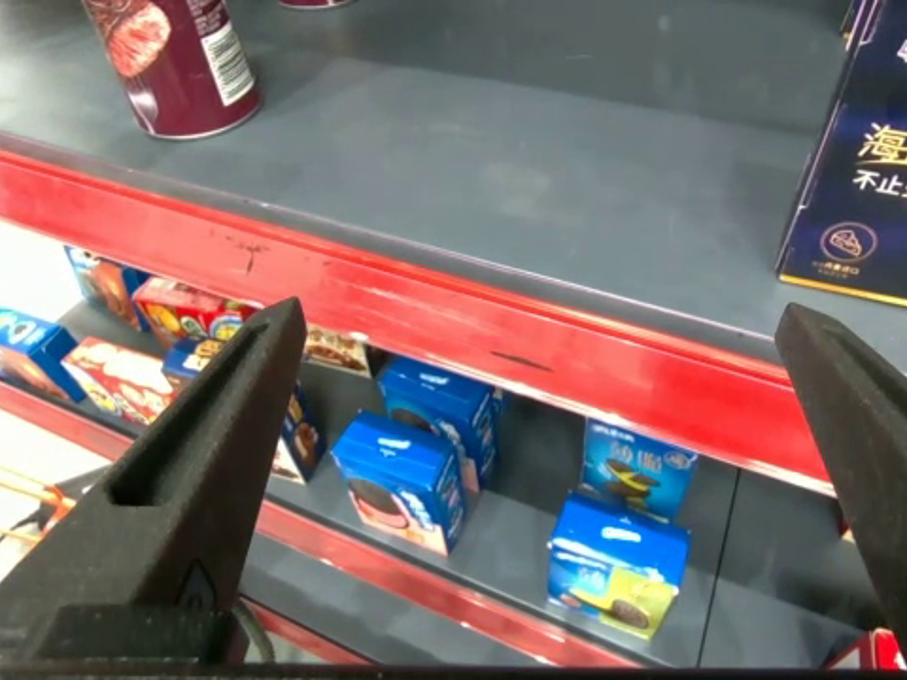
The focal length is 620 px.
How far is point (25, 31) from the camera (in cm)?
43.5
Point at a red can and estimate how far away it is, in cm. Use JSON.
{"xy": [174, 50], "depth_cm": 29.1}
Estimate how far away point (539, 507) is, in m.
0.615
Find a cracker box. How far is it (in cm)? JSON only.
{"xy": [620, 554], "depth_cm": 45.9}
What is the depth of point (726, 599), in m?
0.563
